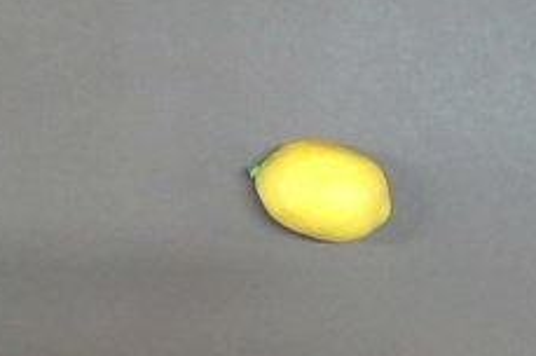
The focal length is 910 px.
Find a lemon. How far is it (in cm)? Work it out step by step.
Position in the image: (321, 188)
Edges: (258, 192), (389, 192)
Apparent size = 389 − 258 = 131 px
Real size ≈ 8.3 cm
Distance from the camera = focal length × real size ÷ apparent size = 910 × 8.3 ÷ 131 = 57.7 cm
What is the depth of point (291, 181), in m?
0.57
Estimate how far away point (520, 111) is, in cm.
60.3
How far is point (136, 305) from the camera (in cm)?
62.8
